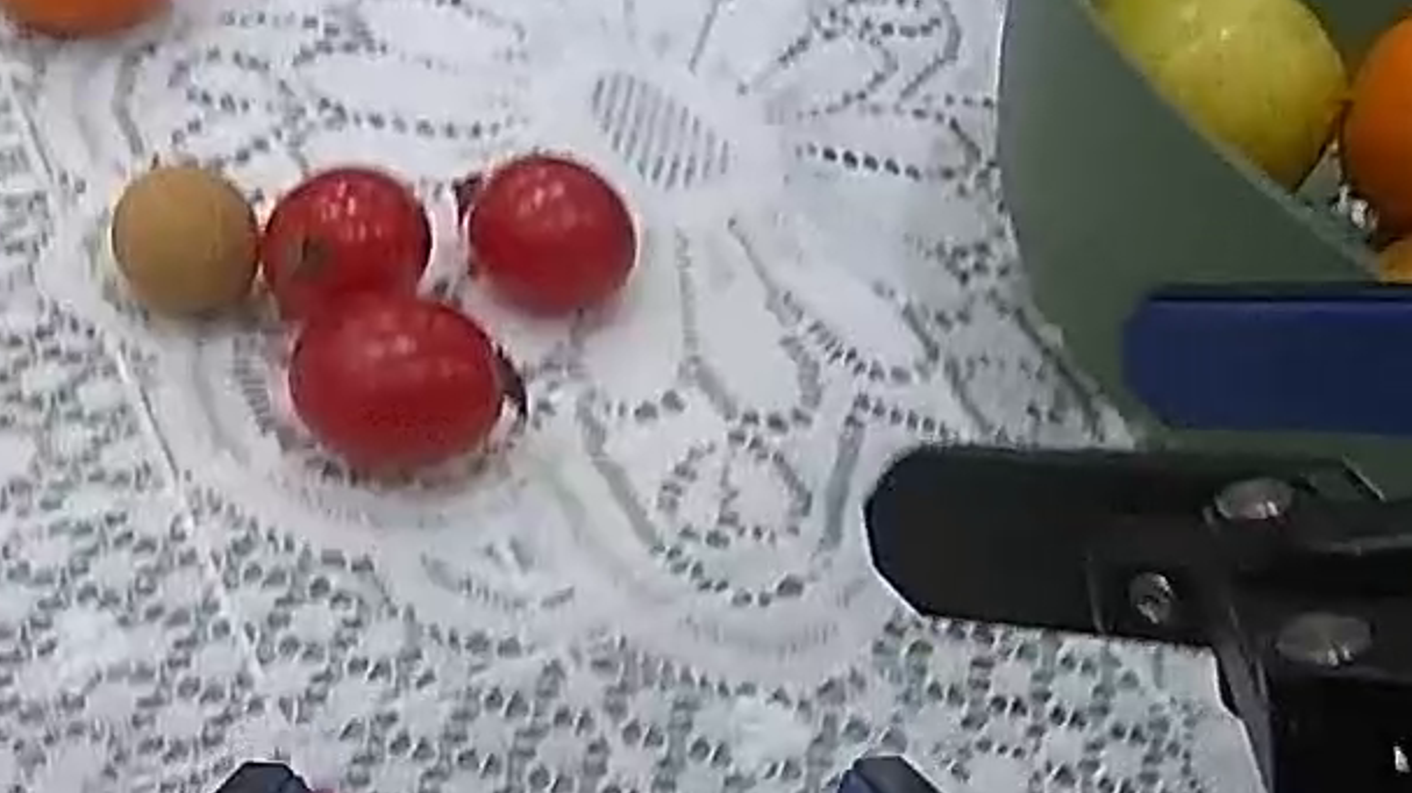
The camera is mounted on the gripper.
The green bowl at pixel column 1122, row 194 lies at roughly 0.294 m from the camera.
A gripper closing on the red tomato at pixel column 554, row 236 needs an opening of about 0.030 m.
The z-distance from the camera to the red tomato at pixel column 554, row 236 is 0.314 m.
